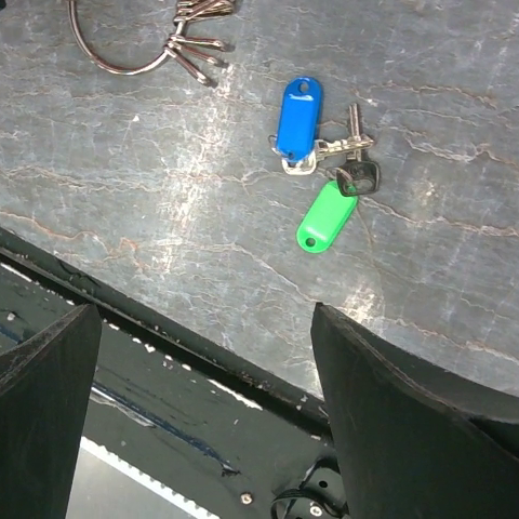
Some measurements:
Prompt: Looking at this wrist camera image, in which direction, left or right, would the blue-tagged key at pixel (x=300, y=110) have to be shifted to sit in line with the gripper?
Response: Left

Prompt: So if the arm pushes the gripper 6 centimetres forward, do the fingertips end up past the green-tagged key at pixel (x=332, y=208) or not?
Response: No

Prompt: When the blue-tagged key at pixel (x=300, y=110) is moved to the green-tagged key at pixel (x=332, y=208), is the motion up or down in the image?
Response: Down

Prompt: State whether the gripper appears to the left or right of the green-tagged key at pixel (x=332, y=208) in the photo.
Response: Left

